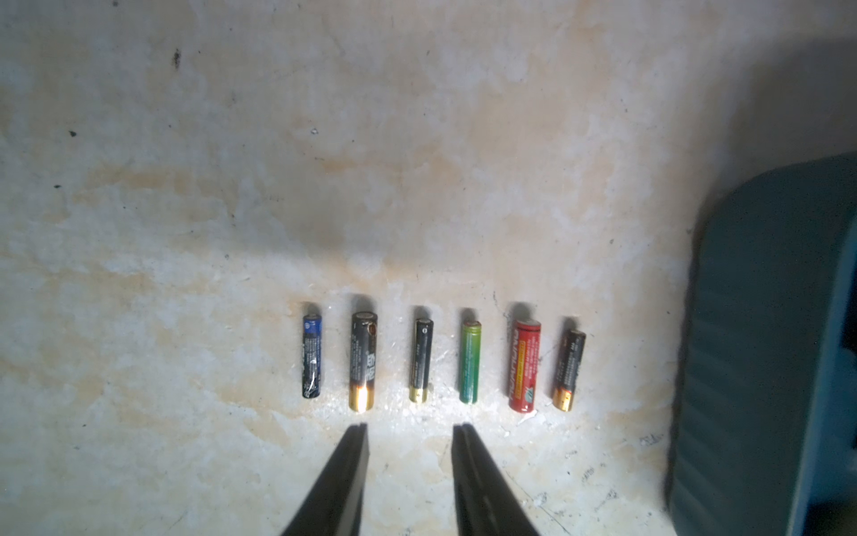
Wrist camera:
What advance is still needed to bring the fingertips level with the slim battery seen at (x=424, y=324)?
0.067 metres
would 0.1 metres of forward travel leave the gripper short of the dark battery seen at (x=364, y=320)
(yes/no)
No
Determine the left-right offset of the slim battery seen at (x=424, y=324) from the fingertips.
Right 0.003 metres
